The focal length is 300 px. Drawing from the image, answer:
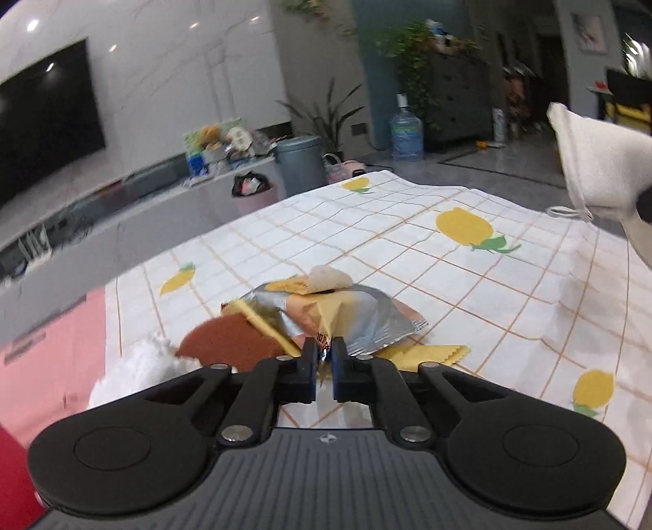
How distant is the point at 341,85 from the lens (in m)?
1.94

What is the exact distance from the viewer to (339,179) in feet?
5.37

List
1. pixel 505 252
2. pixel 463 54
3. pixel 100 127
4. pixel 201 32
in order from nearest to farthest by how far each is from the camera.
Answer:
pixel 505 252 → pixel 100 127 → pixel 201 32 → pixel 463 54

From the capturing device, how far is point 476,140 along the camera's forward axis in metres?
2.72

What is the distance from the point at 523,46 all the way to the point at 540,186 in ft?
14.04

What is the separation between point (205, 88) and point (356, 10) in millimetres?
1387

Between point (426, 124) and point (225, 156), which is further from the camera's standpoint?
point (426, 124)

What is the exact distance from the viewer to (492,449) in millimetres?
50

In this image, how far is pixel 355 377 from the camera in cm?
10.1

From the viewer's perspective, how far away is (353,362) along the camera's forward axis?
10.8cm

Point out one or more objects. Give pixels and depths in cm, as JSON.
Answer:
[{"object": "silver snack bag", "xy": [359, 314], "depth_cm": 16.7}, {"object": "white checked cloth", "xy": [408, 228], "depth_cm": 34.0}, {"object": "yellow cloth", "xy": [432, 353], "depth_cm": 18.6}]

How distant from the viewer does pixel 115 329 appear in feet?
0.87

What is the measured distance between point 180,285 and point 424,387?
0.31 m

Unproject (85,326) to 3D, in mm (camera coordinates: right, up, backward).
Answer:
(-293, -67, -277)

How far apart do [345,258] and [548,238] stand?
0.766ft

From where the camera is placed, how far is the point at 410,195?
1.441ft

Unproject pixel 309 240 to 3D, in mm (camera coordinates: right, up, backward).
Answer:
(-22, 36, -357)

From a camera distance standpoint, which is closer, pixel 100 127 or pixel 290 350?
pixel 290 350
